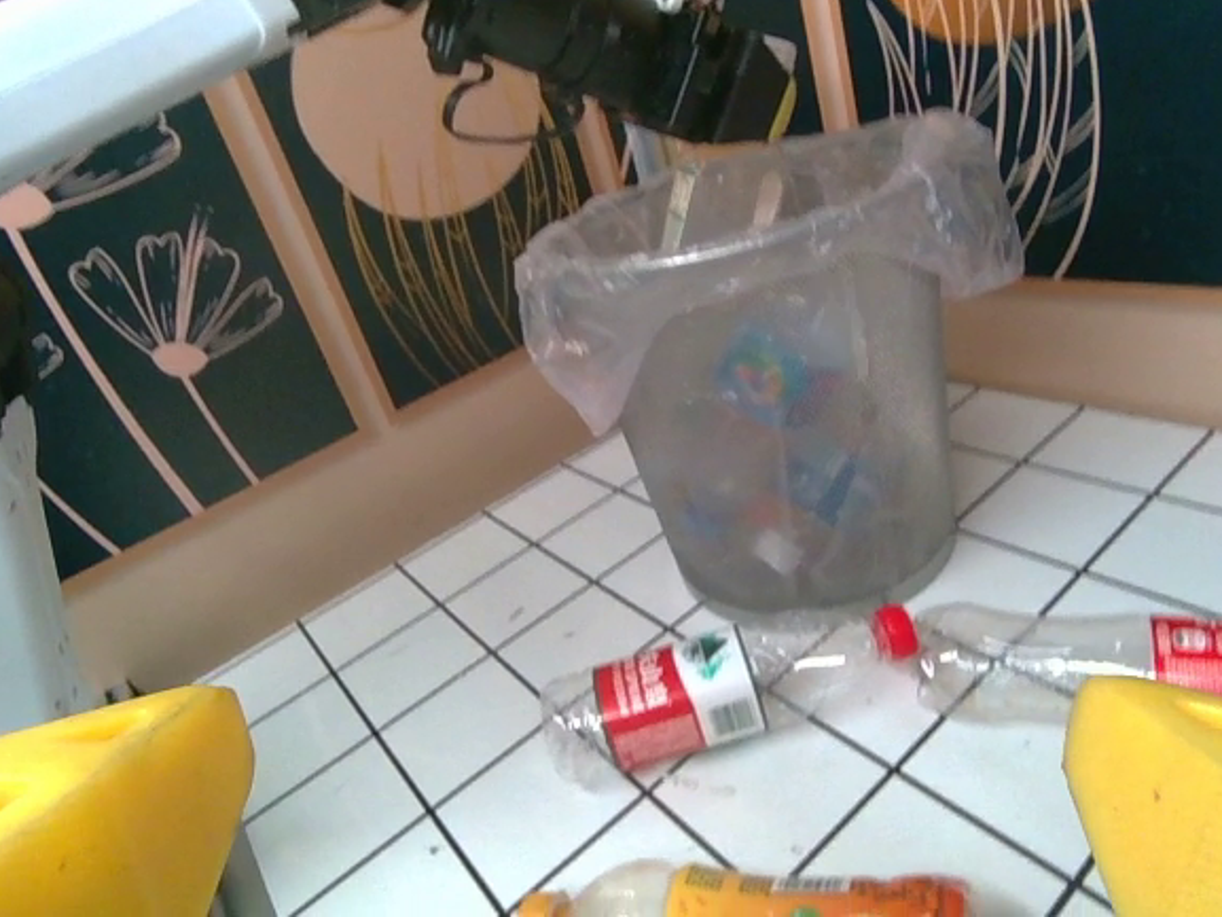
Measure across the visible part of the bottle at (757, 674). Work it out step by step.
Real size ≈ 22.5 cm
Endpoints: (547, 741), (911, 626)
Size in the image = sqrt((911 - 547)^2 + (741 - 626)^2) = 382 px
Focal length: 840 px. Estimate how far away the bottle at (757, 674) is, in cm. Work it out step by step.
Distance = focal length * real size / size in the image = 840 * 22.5 / 382 = 49.5 cm
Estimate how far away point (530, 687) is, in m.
0.59
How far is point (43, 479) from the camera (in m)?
0.69
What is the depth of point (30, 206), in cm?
64.9
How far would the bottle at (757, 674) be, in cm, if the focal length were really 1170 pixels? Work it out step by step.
Distance = focal length * real size / size in the image = 1170 * 22.5 / 382 = 68.9 cm
